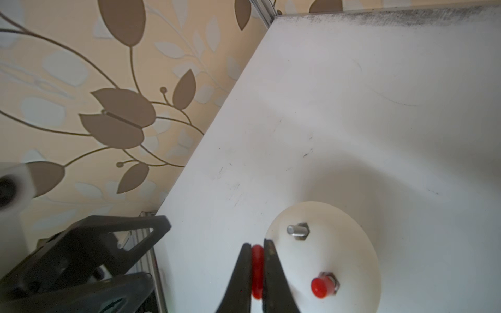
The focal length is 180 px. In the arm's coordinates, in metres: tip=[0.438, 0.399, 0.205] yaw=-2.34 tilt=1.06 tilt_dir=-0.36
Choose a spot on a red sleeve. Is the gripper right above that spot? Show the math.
Red sleeve: at (257, 266)
Spot straight below the gripper: (309, 251)
Gap right in the picture: about 0.011 m, ignoring height (the point only appears left of the landing spot because of the viewpoint)
Gap up in the picture: about -0.004 m
Picture right, in the arm's axes = (cos(yaw), sin(yaw)) = (cos(-2.34), sin(-2.34)) = (-0.696, -0.718)
Picture up, in the arm's axes = (-sin(yaw), cos(yaw)) = (0.718, -0.696)
Move = gap right * picture right + gap up * picture up = 0.011 * (-0.696, -0.718) + (-0.004) * (0.718, -0.696) = (-0.011, -0.005) m
Target = tip + move = (0.438, 0.399) + (-0.011, -0.005) = (0.427, 0.394) m
Distance to move = sqrt((-0.011)^2 + (-0.005)^2) = 0.012 m
Lined up (within 0.02 m)? 0.012 < 0.02, so yes
